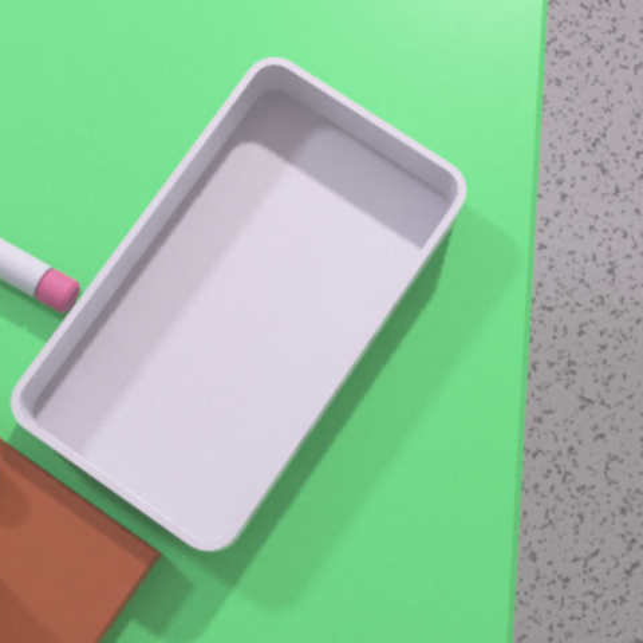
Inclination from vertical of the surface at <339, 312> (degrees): 90 degrees
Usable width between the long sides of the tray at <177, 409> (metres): 0.063 m
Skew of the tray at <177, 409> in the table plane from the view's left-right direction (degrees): 56 degrees
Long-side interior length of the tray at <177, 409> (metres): 0.115 m
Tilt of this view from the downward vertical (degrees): 12 degrees
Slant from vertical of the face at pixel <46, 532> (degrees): 90 degrees
